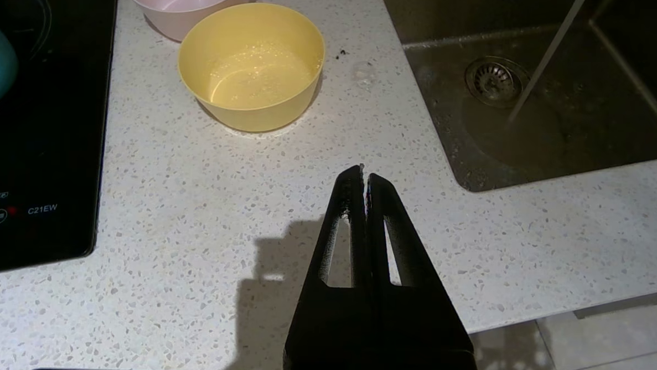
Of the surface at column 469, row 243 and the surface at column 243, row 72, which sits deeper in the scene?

surface at column 243, row 72

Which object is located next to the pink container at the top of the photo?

A yellow bowl is next to the pink container.

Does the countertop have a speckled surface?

Yes, it is speckled.

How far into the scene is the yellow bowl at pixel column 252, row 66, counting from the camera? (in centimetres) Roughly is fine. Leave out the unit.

34

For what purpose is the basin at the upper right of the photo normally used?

It is normally used for washing items such as dishes and for draining away water.

